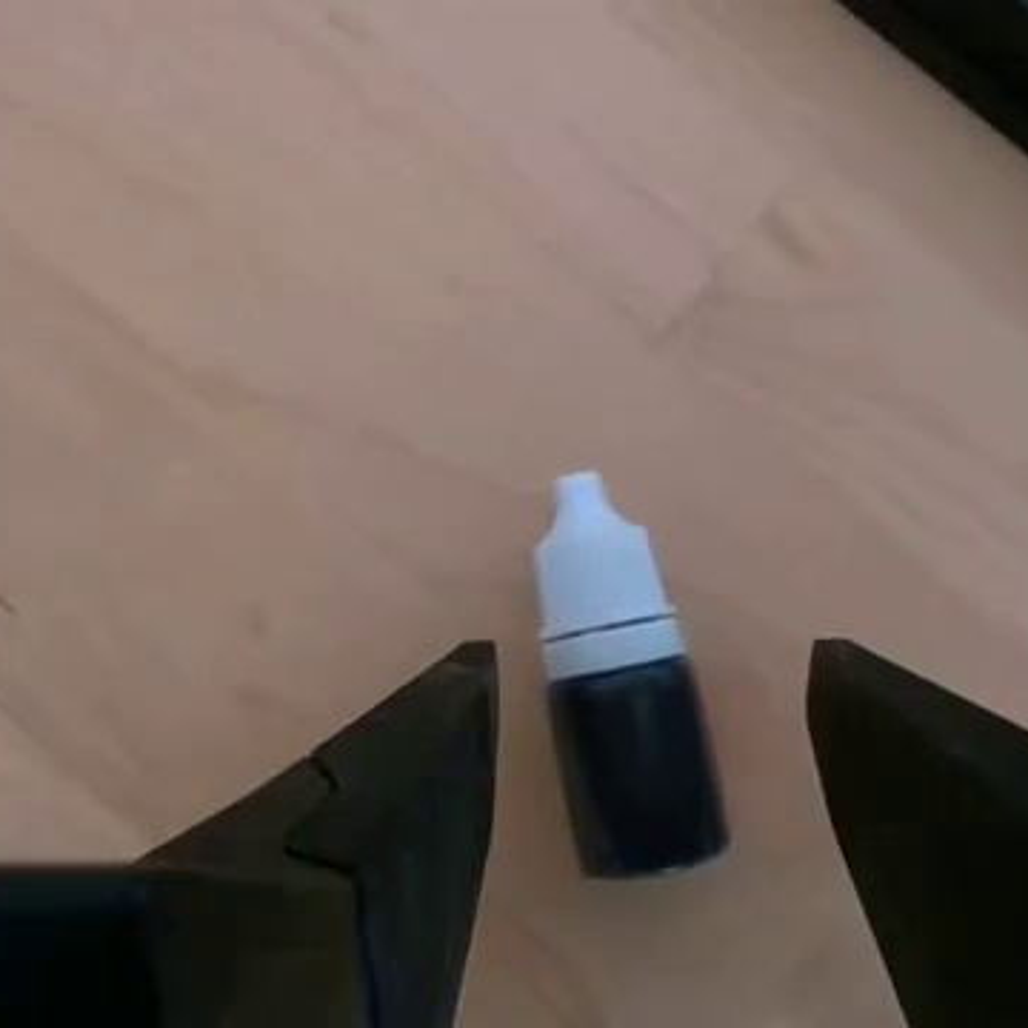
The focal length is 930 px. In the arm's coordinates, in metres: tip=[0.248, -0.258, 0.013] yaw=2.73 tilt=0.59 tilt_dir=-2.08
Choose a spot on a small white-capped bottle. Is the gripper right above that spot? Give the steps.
Small white-capped bottle: at (621, 695)
Spot straight below the gripper: (645, 677)
Offset right in the picture ≈ -0.003 m
Offset up in the picture ≈ -0.003 m
Picture right, in the arm's axes = (cos(yaw), sin(yaw)) = (cos(2.73), sin(2.73)) = (-0.916, 0.400)
Picture up, in the arm's axes = (-sin(yaw), cos(yaw)) = (-0.400, -0.916)
Move = offset right × picture right + offset up × picture up = -0.003 × (-0.916, 0.400) + (-0.003) × (-0.400, -0.916) = (0.004, 0.002) m
New position = tip + move = (0.248, -0.258) + (0.004, 0.002) = (0.252, -0.256) m
Distance to move = √(0.004² + 0.002²) = 0.004 m
Lined up (within 0.02 m)? 0.004 < 0.02, so yes
